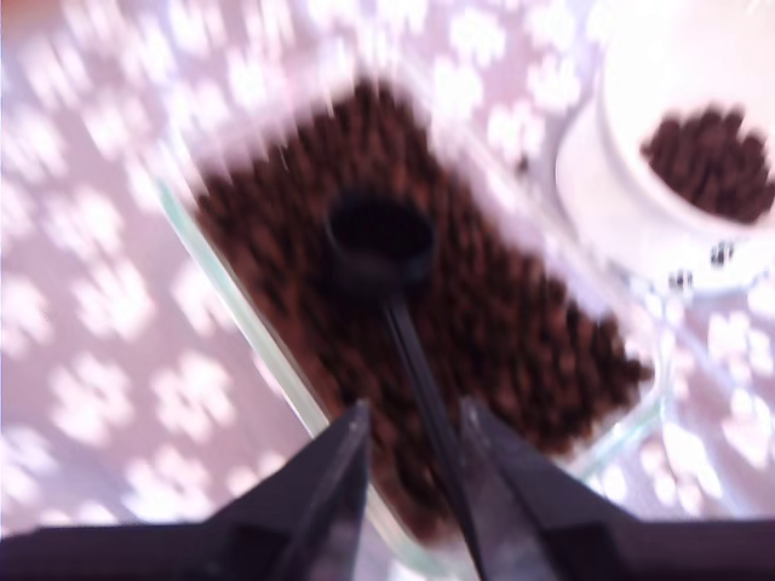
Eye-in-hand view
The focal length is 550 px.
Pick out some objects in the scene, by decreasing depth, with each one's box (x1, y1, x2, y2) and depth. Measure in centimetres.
- brown coffee bean: [622, 359, 647, 385]; 19.2 cm
- clear glass container: [159, 39, 671, 577]; 17.4 cm

